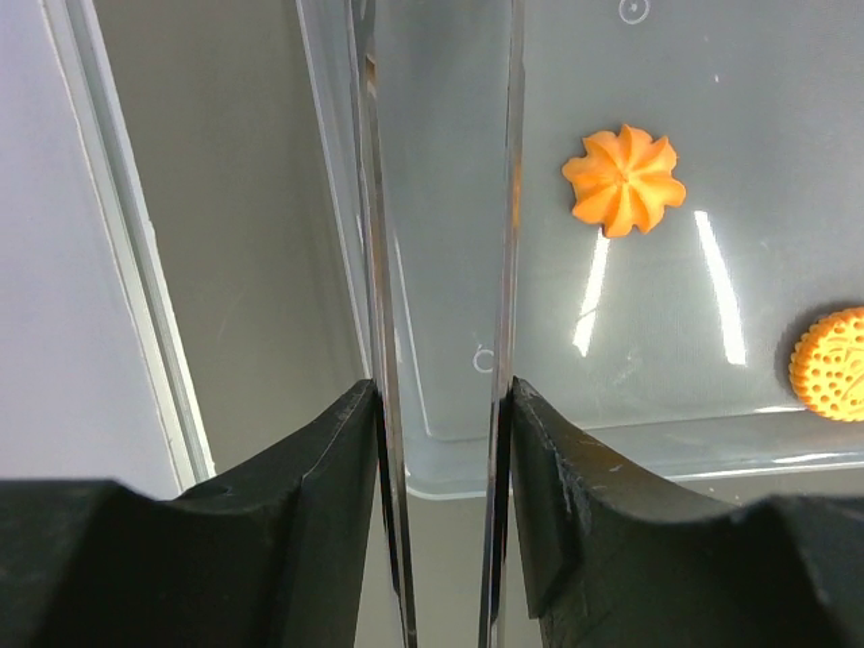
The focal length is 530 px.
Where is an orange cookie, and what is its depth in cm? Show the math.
Pixel: (826, 367)
Opposite edges: (826, 317), (826, 416)
Span in the image = 416 − 317 = 99 px
Actual span ≈ 4.1 cm
Distance = focal length × actual span ÷ span in the image = 530 × 4.1 ÷ 99 = 21.9 cm
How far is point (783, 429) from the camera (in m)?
0.228
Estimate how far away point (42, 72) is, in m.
0.227
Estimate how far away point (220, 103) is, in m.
0.218
